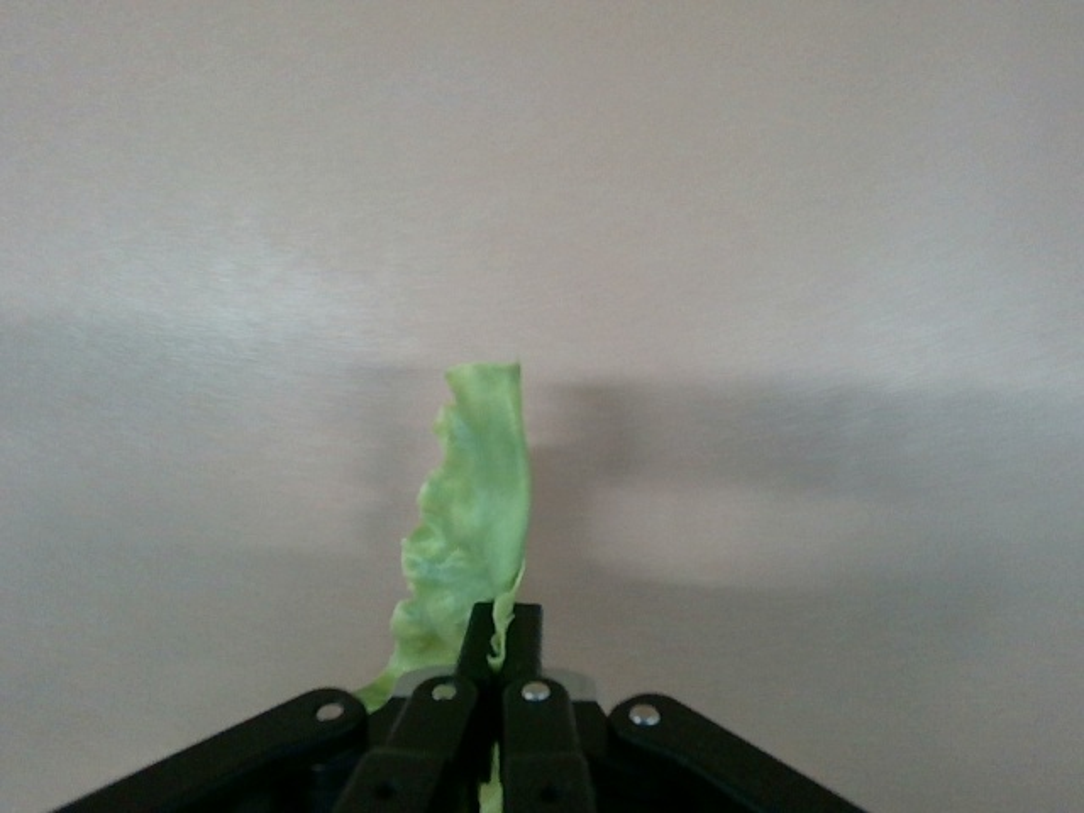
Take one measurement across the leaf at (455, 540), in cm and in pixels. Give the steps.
True span ≈ 2.8 cm
Edge pixels: (414, 529), (523, 560)
Apparent span = √((523 − 414)² + (560 − 529)²) = 113 px
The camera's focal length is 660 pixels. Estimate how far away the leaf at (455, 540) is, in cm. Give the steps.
Depth = focal length × true span ÷ apparent span = 660 × 2.8 ÷ 113 = 16.4 cm
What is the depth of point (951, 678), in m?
0.199
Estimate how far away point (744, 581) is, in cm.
19.8
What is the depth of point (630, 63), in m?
0.190
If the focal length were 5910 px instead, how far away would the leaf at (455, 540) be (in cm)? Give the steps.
Depth = focal length × true span ÷ apparent span = 5910 × 2.8 ÷ 113 = 146.4 cm
